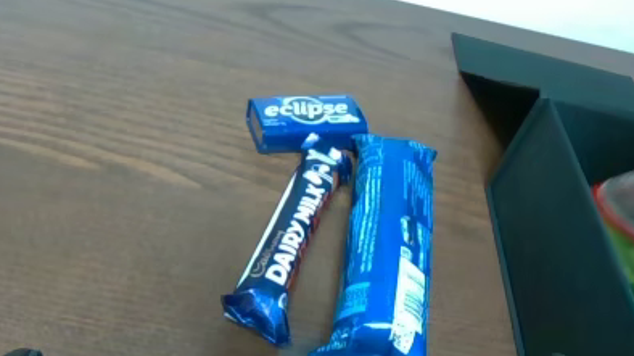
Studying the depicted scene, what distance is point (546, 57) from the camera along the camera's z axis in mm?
570

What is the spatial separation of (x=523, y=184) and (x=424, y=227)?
8.8 centimetres

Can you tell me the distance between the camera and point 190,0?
48.6cm

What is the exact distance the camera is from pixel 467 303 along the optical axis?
300 mm

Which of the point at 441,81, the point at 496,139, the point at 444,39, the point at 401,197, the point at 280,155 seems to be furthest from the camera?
the point at 444,39

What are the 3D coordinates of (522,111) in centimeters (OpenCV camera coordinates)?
(17.9, -5.8, 47.2)

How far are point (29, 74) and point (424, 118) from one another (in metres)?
0.297

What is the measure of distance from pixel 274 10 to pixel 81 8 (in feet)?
0.578

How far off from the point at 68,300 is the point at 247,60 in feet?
0.835

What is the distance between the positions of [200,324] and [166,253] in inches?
1.82

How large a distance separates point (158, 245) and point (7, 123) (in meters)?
0.136

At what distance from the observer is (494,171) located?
1.228ft

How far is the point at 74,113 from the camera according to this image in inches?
13.29

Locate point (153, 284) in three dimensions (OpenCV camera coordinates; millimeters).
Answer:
(-83, 54, 259)

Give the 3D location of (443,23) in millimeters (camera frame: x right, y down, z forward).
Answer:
(134, -166, 576)

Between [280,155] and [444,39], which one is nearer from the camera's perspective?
[280,155]

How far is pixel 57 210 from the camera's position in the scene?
0.278 meters

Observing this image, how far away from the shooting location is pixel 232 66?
0.422 m

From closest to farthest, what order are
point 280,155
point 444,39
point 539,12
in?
point 280,155
point 444,39
point 539,12

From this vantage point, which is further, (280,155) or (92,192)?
(280,155)

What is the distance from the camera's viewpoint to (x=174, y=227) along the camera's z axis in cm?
28.9

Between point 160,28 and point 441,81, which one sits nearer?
point 160,28

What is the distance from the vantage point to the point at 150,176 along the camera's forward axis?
312 millimetres
